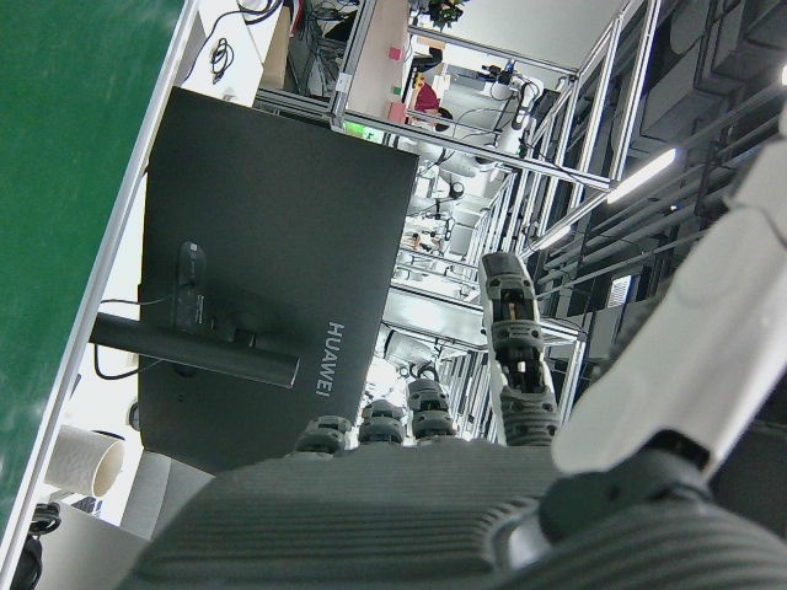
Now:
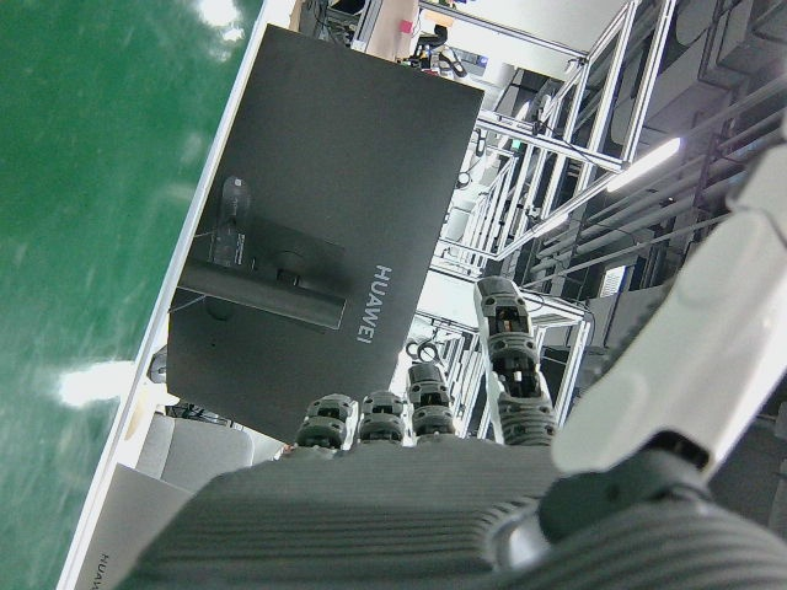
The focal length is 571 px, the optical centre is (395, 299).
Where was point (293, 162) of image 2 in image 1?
[242, 227]
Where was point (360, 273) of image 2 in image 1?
[314, 330]
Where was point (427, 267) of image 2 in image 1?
[377, 322]
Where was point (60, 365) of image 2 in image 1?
out of view
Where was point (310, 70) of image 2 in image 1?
[252, 140]
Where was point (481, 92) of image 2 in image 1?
[414, 156]
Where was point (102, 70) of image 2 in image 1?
out of view
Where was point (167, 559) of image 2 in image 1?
on the gripper
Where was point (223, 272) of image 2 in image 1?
[176, 336]
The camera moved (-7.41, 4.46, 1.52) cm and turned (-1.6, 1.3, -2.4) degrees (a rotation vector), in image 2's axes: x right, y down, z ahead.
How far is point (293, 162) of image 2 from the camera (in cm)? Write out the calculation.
Same point in image 1: (242, 227)
Lens distortion: small
Without the rotation = (242, 227) rotated by (1.6, -1.3, 2.4) degrees = (231, 204)
Disparity in x = 231 - 293 = -62 px
Pixels from centre = 231 - 395 = -164 px
Depth = (focal length × move right - pixels from centre × move ahead) / disparity = (571 × (-7.41) - (-164) × 1.52) / (-62) = (-4231.11 - (-249.28)) / (-62) = -3981.83 / (-62) = 64.2 cm
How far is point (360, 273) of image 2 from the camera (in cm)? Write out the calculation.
Same point in image 1: (314, 330)
Lens distortion: small
Without the rotation = (314, 330) rotated by (1.6, -1.3, 2.4) degrees = (300, 310)
Disparity in x = 300 - 360 = -60 px
Pixels from centre = 300 - 395 = -95 px
Depth = (focal length × move right - pixels from centre × move ahead) / disparity = (571 × (-7.41) - (-95) × 1.52) / (-60) = (-4231.11 - (-144.4)) / (-60) = -4086.71 / (-60) = 68.1 cm
